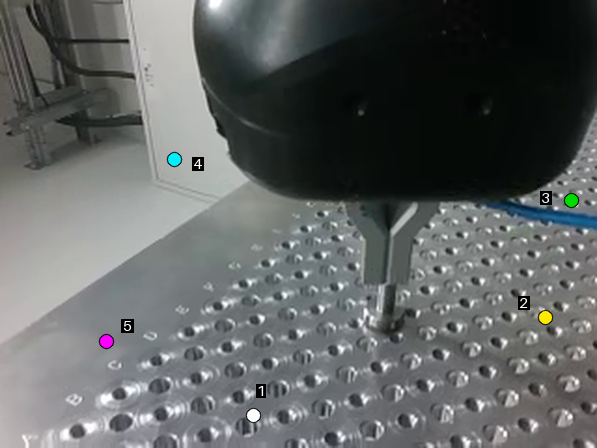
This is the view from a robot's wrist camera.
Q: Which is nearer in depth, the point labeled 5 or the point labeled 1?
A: the point labeled 1
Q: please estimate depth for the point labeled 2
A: ~10.1 inches
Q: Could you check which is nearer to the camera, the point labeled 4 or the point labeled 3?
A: the point labeled 3
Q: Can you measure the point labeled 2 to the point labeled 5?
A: ~7.7 inches
